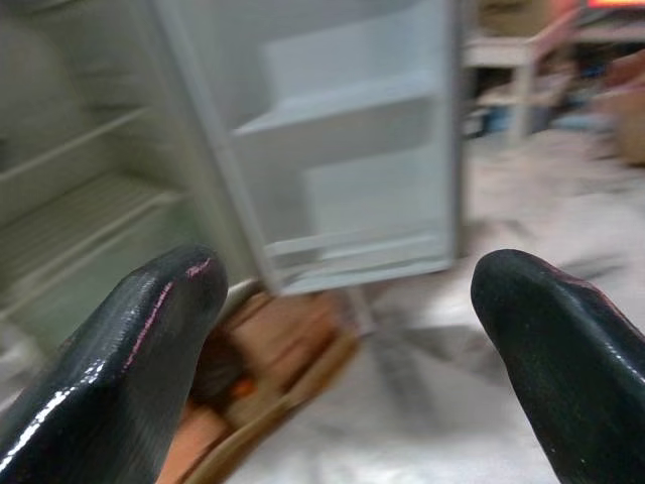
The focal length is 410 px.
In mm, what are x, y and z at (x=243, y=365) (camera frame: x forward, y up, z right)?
(1001, -306, -200)

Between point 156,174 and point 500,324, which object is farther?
point 156,174

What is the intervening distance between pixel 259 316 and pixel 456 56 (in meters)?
0.639

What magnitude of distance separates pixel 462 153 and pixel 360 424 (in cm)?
58.9

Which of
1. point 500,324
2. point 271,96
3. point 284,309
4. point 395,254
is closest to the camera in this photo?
point 500,324

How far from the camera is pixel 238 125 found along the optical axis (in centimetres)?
62.0

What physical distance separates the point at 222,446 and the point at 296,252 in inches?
16.97

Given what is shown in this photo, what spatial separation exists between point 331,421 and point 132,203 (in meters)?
0.616

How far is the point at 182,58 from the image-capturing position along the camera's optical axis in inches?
21.56

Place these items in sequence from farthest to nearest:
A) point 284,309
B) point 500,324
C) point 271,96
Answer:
1. point 284,309
2. point 271,96
3. point 500,324

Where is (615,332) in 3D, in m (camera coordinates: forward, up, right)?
(0.063, -0.014, 0.045)

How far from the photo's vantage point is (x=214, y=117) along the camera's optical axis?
591mm

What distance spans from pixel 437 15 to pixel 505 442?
2.508 ft

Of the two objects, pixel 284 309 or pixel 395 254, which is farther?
pixel 284 309

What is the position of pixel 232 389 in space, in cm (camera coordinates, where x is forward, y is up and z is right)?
(98.1, -35.8, -22.3)

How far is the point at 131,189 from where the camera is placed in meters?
0.849

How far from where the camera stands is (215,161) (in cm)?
74.5

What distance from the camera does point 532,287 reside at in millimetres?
78

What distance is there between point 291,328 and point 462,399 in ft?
1.288

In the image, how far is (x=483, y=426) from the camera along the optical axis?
82.2cm

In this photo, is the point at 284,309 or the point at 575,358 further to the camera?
the point at 284,309

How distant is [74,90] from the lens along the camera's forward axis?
84.8cm

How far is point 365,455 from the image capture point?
2.708 ft
